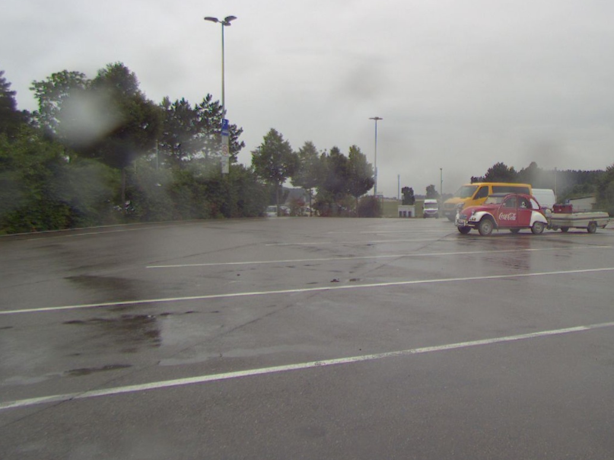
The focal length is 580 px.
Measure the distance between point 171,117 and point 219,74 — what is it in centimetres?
2647

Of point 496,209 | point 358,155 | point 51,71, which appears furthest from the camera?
point 51,71

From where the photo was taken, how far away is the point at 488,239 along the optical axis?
2034 centimetres

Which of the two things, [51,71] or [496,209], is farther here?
[51,71]

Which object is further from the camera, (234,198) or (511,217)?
(234,198)

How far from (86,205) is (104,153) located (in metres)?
2.78

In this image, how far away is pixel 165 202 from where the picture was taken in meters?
26.7

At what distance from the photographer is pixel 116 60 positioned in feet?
80.3

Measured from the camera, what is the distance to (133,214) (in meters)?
24.8

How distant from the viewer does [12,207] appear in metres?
19.4

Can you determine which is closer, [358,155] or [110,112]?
[110,112]

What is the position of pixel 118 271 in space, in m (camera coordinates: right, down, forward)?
(-3.15, 0.66, 10.40)

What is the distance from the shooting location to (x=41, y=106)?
63.0 metres

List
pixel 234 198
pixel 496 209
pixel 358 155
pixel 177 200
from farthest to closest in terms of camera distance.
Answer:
pixel 358 155
pixel 234 198
pixel 177 200
pixel 496 209

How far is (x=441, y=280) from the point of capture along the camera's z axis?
9.63m

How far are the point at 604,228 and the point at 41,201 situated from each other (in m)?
20.4

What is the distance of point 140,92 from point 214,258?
14.2 meters

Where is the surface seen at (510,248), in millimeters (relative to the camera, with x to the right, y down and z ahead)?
(7471, 653, 20863)

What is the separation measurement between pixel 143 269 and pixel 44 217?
11.5m

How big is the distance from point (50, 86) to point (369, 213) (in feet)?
109

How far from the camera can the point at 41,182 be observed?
2040 centimetres

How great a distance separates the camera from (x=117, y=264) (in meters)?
11.4

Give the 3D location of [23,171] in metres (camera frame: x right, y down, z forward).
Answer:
(-9.22, -1.89, 20.24)
